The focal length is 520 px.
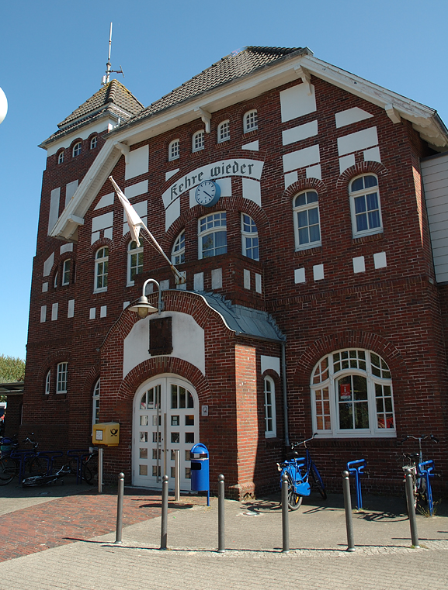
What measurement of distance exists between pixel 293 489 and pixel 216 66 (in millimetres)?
14212

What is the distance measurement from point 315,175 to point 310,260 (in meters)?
2.26

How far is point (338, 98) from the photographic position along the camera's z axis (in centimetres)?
1343

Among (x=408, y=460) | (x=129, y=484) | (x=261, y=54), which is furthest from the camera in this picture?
(x=261, y=54)

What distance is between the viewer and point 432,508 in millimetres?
9195

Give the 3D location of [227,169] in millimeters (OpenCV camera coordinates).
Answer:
(89, -3606, 14924)

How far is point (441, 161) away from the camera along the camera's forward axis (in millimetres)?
12557

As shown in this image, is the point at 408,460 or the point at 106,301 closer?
the point at 408,460

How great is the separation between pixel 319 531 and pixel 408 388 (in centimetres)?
422

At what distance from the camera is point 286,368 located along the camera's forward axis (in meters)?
12.9

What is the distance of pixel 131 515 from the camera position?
31.1 ft

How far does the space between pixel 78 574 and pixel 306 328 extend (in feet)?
26.0

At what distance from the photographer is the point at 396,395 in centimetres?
1127

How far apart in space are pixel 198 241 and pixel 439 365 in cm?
729

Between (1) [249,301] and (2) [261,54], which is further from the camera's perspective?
(2) [261,54]

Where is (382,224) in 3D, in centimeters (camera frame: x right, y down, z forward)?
(373, -166, 1225)

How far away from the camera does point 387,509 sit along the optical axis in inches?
380

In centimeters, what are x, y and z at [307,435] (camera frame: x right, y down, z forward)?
(196, 332, 1230)

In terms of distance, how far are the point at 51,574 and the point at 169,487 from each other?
5587 mm

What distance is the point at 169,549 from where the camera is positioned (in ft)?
24.1

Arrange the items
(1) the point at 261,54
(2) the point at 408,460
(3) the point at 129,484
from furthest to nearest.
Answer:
(1) the point at 261,54 > (3) the point at 129,484 > (2) the point at 408,460

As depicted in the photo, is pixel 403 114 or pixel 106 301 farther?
pixel 106 301

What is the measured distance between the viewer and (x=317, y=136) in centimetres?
1360
